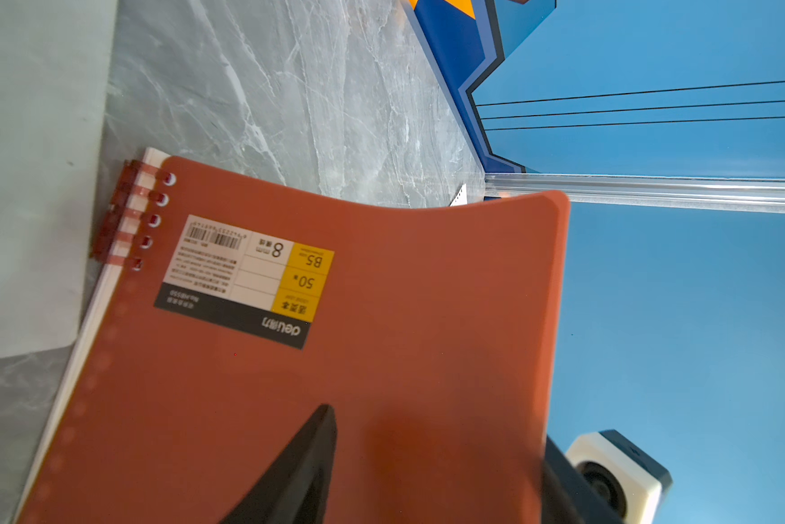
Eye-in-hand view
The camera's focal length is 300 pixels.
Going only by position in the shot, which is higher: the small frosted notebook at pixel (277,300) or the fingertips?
the small frosted notebook at pixel (277,300)
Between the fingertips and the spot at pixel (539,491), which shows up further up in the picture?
the fingertips
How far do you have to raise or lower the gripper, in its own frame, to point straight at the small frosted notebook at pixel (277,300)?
0.020 m up
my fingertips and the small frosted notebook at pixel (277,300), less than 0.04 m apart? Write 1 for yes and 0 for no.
0
